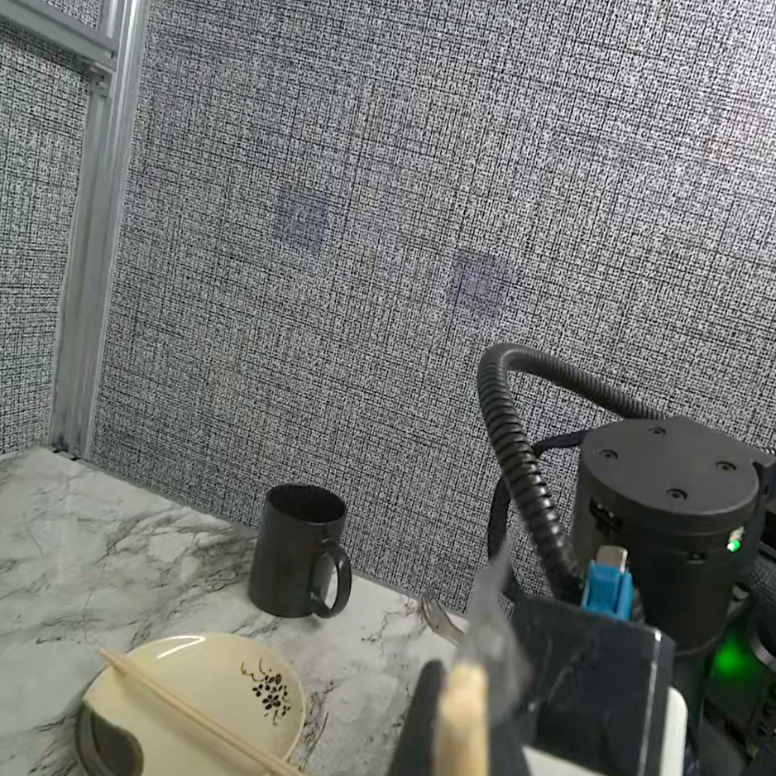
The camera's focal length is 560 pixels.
What width must the gripper clear to close on the black mug?
Answer:
8.5cm
how far apart the black mug at (298, 558) and the cream plate at (160, 765)
Answer:
18.8cm
